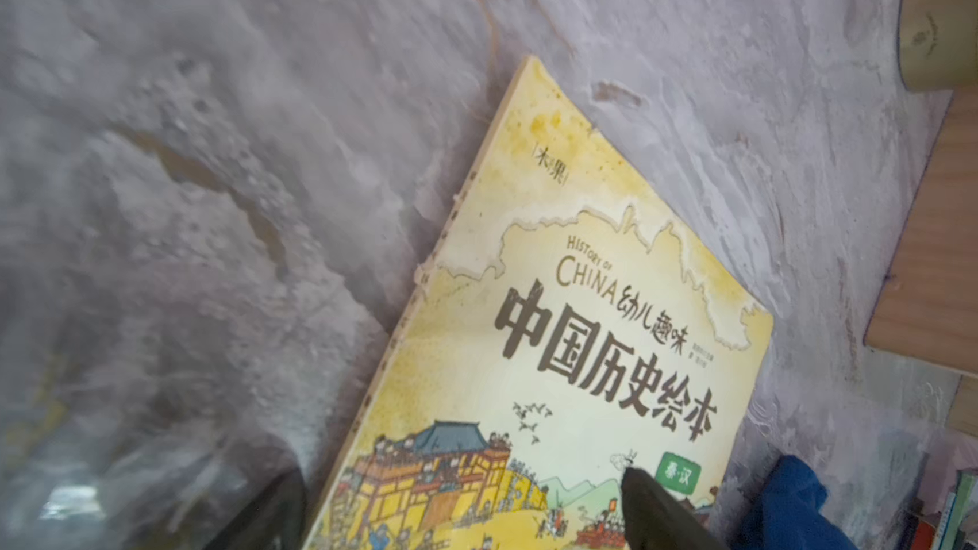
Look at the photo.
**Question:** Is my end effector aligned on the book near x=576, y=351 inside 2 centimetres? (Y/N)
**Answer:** N.

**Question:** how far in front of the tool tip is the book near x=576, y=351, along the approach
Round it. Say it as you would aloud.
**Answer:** Five centimetres.

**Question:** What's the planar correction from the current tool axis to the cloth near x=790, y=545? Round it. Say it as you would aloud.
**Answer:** Eighteen centimetres right / fourteen centimetres down.

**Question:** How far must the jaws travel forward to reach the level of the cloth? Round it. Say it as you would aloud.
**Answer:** Six centimetres.

